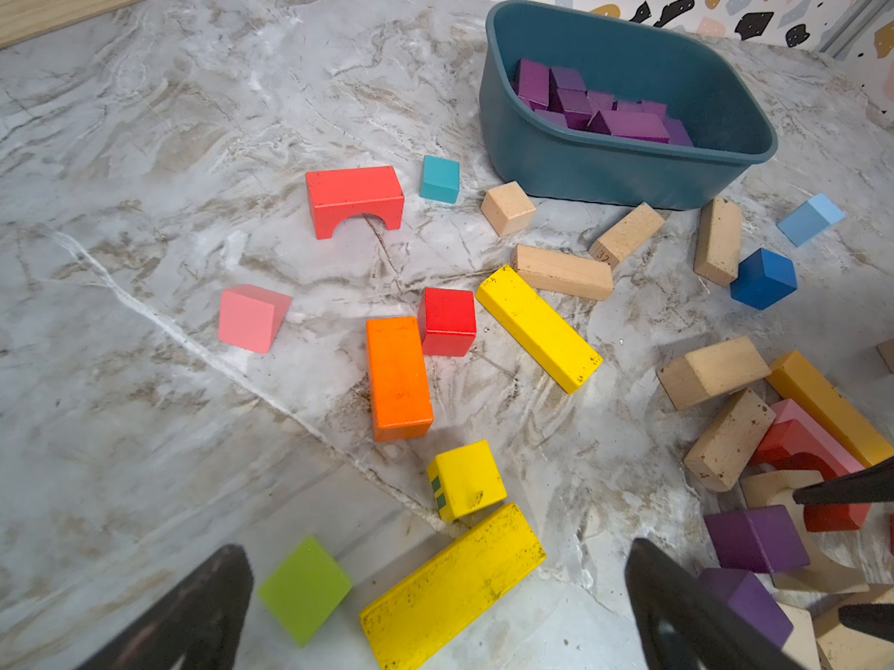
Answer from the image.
Q: How far must I push the gripper forward so the fingertips line up with the yellow wooden bar at (455, 586) in inches?
A: 1.7 inches.
Q: What side-to-side motion aligns the claw with the yellow wooden bar at (455, 586) in inches?
A: Right by 0.3 inches.
Q: The yellow wooden bar at (455, 586) relative to the end effector axis, up/down, as seen from the wrist camera in inches?
A: Down by 3.2 inches.
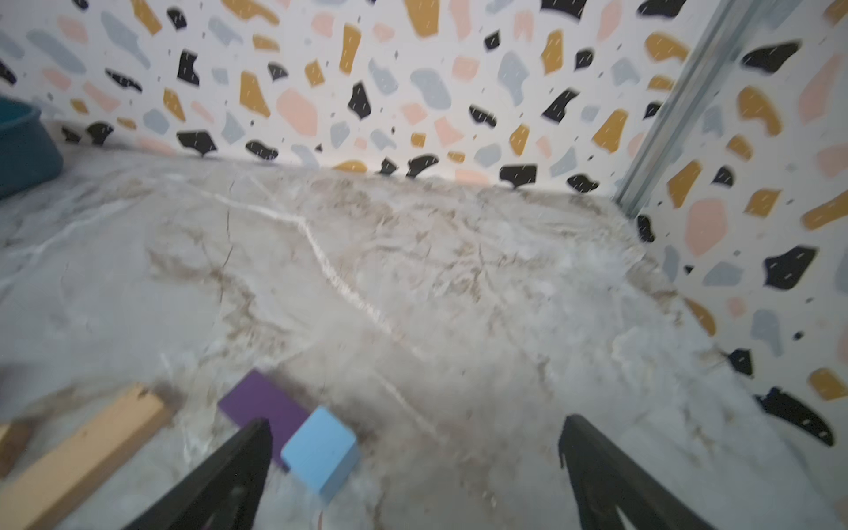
Q: How far must I push the gripper forward so the fingertips line up with the light blue cube at (321, 447) in inches?
A: 1.6 inches.
Q: What side-to-side motion aligns the claw with the light blue cube at (321, 447) in inches?
A: Left by 2.1 inches.
Q: The light blue cube at (321, 447) relative to the end effector axis, up/down, as seen from the wrist camera in inches?
A: Down by 2.7 inches.
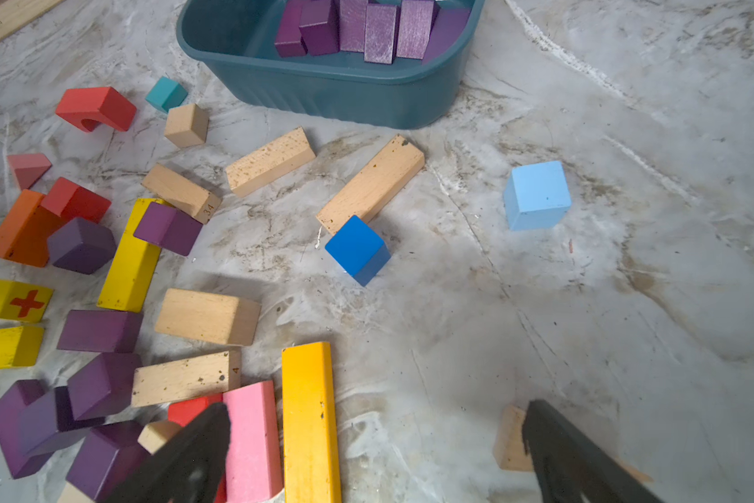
Q: How far must I push the gripper forward so the fingertips line up with the plain wooden block at (509, 440) in inches?
A: 1.2 inches.
Q: What side-to-side motion aligns the claw with the plain wooden block at (509, 440) in inches?
A: Right by 2.5 inches.
Q: The plain wooden block at (509, 440) relative to the end effector axis, up/down, as seen from the wrist camera in inches?
A: Down by 2.3 inches.
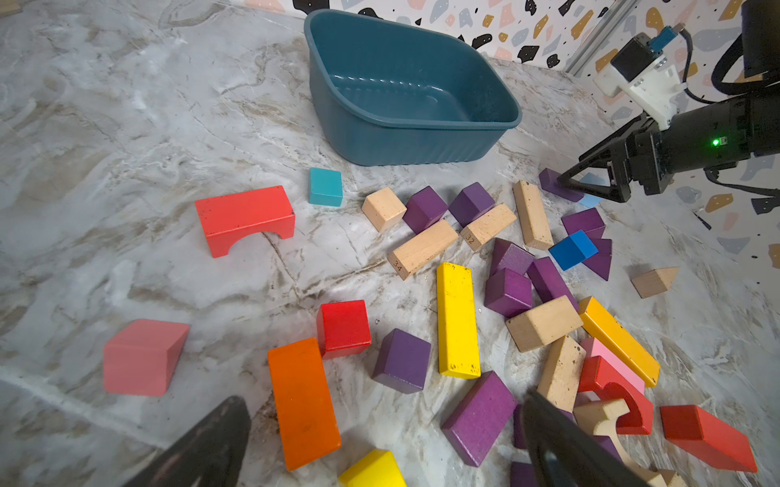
Q: How far must I push the gripper forward so the fingertips line up with the teal storage bin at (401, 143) in inches?
A: 8.5 inches.
Q: What side-to-side motion aligns the claw with the orange bar at (302, 400) in inches?
A: Left by 1.8 inches.
Q: The teal storage bin relative to the end effector axis, up/down, as seen from the wrist camera in inches?
A: Up by 2.1 inches.
